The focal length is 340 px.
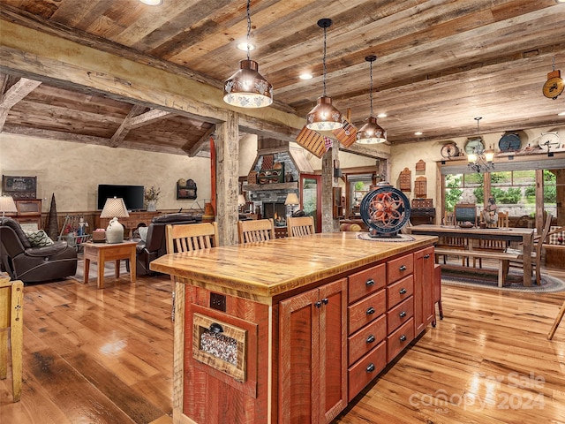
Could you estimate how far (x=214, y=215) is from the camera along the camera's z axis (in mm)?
4492

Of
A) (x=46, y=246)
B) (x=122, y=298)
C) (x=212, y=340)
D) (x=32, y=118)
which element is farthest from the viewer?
(x=32, y=118)

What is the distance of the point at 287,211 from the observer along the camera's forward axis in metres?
10.5

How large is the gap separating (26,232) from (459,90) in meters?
6.58

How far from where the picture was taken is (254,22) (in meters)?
2.92

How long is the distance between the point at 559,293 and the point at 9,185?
10.3 metres

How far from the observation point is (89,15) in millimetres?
2846

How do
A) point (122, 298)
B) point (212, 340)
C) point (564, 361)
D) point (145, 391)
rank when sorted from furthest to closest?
1. point (122, 298)
2. point (564, 361)
3. point (145, 391)
4. point (212, 340)

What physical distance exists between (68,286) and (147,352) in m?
2.85

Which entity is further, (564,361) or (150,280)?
(150,280)

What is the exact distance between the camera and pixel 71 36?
3037 millimetres

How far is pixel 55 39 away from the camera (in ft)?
9.77

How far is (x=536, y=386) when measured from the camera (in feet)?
6.98

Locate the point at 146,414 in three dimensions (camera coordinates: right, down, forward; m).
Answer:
(-0.74, 1.11, 1.84)

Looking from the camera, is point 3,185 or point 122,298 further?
point 3,185

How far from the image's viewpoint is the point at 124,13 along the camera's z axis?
2.82 meters

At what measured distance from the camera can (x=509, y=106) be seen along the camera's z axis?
5.51m

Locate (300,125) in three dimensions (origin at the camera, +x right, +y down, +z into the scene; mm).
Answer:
(318, -1511, 5910)

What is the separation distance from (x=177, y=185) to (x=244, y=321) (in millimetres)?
10151

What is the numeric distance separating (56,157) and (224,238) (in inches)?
256

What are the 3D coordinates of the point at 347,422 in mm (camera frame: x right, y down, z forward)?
(342, 1110, 1774)

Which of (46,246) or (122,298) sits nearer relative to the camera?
(122,298)

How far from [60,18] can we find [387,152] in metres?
7.48
